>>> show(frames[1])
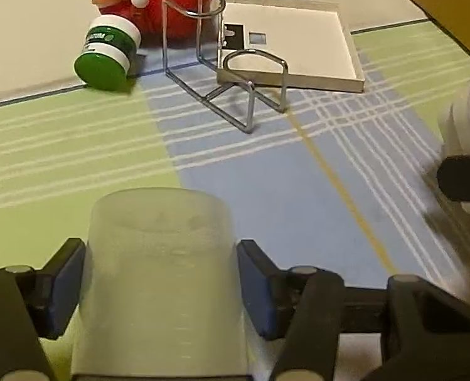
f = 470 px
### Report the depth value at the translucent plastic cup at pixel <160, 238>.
0.138 m, roughly.

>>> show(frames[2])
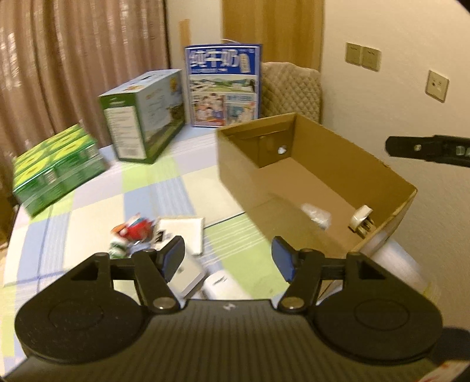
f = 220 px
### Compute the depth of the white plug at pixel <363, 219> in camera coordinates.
The white plug at pixel <363, 219> sits about 0.347 m away.

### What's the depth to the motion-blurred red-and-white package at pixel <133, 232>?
Maybe 0.347 m.

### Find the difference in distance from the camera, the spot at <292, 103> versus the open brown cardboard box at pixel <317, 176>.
Something like 0.325 m.

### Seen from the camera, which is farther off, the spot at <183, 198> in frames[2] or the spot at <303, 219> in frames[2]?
I think the spot at <183, 198> in frames[2].

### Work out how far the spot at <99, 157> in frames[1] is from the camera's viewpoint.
The depth is 0.223 m.

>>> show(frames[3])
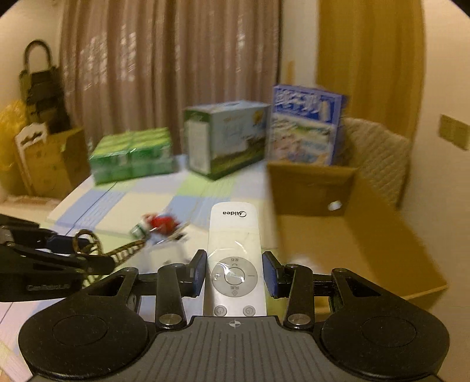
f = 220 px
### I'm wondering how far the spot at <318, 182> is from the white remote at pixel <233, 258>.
~0.368 m

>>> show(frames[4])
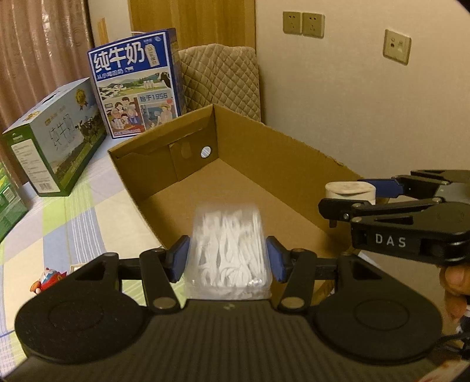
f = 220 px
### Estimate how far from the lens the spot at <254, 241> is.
I'd say 0.143 m.

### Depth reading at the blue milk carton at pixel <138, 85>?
Around 0.476 m.

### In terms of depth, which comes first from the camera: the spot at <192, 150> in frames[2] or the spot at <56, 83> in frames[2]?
Pretty sure it's the spot at <192, 150> in frames[2].

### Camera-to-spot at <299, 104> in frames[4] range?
It's about 0.793 m away.

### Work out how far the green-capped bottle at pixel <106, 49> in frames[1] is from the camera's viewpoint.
Close to 0.234 m.

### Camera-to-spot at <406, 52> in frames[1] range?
Looks like 0.300 m.

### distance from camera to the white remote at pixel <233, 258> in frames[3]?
Depth: 0.134 m.

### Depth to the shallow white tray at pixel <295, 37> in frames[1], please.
Estimated at 0.293 m.

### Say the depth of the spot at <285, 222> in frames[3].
Depth: 0.474 m.

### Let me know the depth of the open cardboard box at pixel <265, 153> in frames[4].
0.352 m, roughly.

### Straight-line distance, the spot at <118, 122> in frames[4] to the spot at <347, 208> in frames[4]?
About 0.597 m apart.

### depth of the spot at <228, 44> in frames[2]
Its depth is about 0.526 m.

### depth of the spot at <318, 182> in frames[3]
Roughly 0.445 m.

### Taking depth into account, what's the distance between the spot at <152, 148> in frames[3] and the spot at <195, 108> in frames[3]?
That's roughly 0.172 m.

